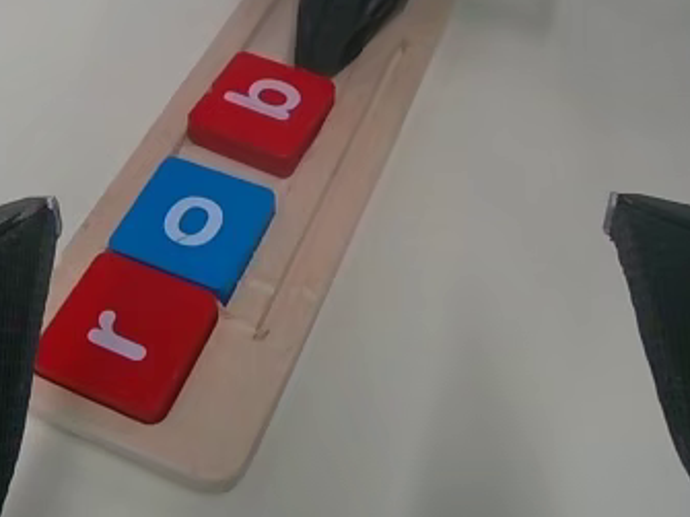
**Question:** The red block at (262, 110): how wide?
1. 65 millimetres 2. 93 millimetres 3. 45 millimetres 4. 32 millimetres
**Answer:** 4

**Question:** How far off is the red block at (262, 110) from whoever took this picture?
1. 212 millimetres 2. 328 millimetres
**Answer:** 1

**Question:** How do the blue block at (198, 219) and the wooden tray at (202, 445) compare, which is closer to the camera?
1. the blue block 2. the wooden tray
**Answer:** 2

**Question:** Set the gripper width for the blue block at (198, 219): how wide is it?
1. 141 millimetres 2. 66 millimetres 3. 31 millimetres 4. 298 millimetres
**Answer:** 3

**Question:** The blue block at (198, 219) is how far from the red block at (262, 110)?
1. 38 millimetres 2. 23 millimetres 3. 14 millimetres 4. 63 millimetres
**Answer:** 1

